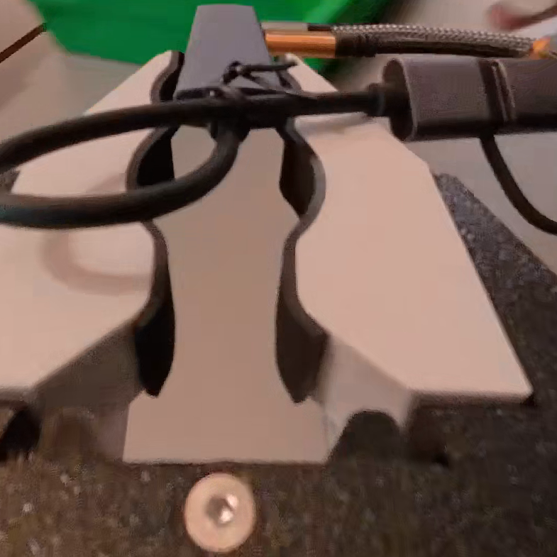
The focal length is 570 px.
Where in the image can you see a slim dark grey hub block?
(221, 47)

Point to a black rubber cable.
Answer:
(96,165)

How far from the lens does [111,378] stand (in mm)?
73

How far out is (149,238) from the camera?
0.272 feet

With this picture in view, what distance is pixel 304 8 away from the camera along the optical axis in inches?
16.50

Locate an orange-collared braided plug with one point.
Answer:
(303, 40)

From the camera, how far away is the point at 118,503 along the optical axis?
0.187ft

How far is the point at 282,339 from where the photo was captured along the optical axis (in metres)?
0.084
